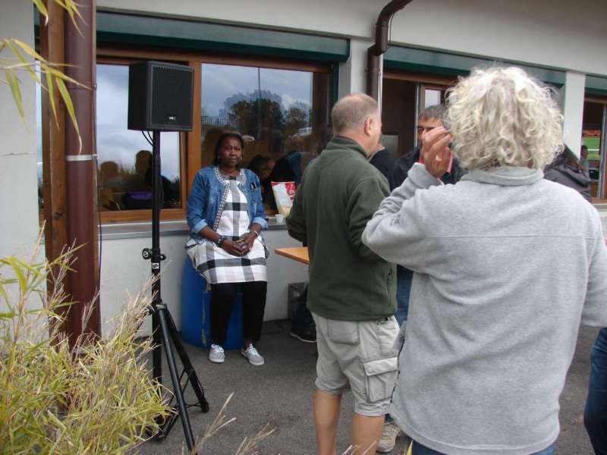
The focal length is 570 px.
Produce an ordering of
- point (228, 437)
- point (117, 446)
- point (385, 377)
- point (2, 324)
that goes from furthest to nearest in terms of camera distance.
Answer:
point (228, 437), point (385, 377), point (2, 324), point (117, 446)

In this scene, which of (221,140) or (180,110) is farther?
(221,140)

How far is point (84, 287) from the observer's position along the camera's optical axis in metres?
2.52

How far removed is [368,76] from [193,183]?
2.01 meters

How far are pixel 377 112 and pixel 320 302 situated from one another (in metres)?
0.87

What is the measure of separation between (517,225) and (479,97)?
31 cm

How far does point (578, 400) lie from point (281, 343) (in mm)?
2160

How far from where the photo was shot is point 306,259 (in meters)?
3.96

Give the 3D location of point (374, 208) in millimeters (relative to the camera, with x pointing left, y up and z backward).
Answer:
(-273, 75, -2215)

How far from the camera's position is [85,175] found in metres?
2.45

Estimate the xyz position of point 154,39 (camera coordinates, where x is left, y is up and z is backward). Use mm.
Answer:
(1135, 1429, -4375)

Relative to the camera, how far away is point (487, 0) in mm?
5984

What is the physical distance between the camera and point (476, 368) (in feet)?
4.51

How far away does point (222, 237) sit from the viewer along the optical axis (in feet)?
14.0

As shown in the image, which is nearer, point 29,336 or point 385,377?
point 29,336

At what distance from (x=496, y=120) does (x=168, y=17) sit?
3663 mm

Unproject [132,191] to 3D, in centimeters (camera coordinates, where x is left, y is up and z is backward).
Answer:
(143, 30, -479)

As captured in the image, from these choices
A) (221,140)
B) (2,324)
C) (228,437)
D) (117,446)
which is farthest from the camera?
(221,140)

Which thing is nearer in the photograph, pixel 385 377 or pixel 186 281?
pixel 385 377

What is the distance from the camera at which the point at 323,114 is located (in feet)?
18.3

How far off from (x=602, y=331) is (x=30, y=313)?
2.09m

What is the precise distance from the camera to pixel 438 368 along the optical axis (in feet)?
4.65

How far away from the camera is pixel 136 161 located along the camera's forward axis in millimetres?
4801
